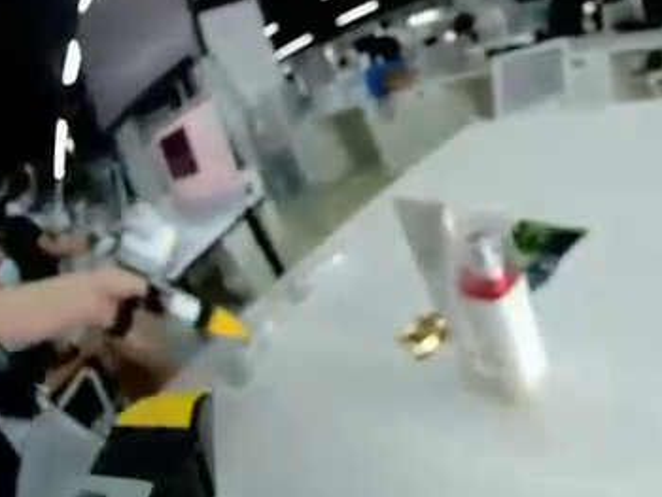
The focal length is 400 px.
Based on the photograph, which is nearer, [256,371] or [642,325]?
[642,325]

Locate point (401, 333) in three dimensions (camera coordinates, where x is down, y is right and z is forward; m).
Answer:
(0.101, 0.080, 0.461)

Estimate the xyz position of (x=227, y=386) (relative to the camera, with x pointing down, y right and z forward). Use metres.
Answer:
(0.192, -0.155, 0.536)

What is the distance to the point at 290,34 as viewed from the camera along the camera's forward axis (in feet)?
15.876

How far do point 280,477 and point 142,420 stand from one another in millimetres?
311

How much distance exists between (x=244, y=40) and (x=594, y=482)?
5033mm

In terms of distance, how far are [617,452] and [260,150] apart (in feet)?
14.833

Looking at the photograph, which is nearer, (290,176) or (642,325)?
(642,325)

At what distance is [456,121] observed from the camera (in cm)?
261.5

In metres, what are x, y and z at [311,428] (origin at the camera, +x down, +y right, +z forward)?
(0.188, -0.031, 0.398)

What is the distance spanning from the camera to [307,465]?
0.355m

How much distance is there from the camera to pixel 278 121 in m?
4.472

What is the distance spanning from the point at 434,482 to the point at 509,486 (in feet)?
0.204

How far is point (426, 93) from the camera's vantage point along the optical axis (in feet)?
8.586

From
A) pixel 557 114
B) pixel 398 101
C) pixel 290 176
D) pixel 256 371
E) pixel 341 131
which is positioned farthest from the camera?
pixel 290 176

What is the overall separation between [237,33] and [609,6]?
13.315 ft

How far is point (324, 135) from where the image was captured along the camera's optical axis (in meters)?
3.837

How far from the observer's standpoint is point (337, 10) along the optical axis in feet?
14.876

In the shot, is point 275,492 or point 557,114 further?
point 557,114

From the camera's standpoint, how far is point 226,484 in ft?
1.229

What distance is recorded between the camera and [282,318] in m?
0.633

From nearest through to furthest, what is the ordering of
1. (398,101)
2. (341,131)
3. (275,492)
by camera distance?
(275,492) → (398,101) → (341,131)

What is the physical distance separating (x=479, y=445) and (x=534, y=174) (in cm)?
54.5
